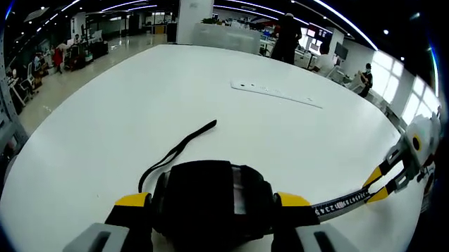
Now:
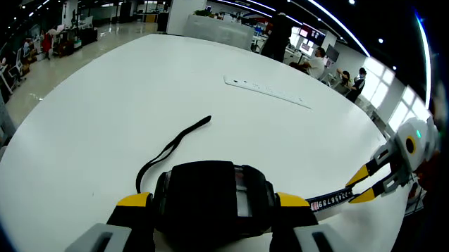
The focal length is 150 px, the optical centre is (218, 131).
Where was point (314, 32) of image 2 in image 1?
[321, 30]
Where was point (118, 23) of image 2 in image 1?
[128, 36]
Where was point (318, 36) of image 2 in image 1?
[325, 35]
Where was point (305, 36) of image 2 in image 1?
[313, 36]
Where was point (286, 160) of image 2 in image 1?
[295, 162]
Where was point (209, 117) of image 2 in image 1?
[215, 121]
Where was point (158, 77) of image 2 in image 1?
[165, 85]
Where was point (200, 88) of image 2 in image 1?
[207, 94]
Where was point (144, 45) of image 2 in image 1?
[153, 56]
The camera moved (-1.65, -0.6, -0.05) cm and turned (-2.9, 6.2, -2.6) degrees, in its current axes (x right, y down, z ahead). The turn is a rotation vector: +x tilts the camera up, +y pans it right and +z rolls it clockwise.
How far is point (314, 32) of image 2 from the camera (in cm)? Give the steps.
Same point in image 1: (321, 30)
Lens distortion: too large to triangulate
Depth ≈ 384.5 cm
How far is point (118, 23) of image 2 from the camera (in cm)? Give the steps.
Same point in image 1: (128, 36)
Lens distortion: too large to triangulate
Depth ≈ 370.6 cm
